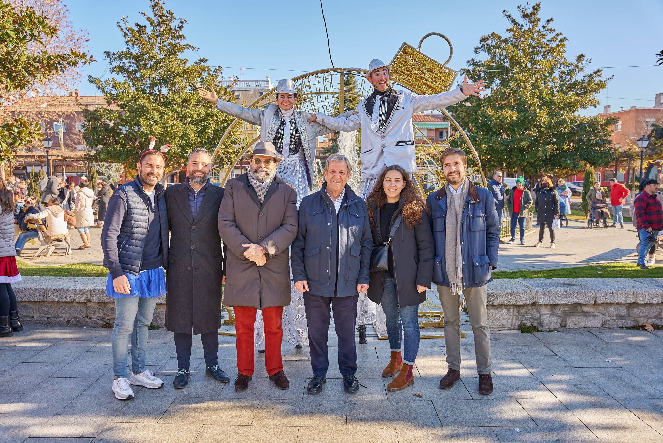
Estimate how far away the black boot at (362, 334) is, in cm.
482.8
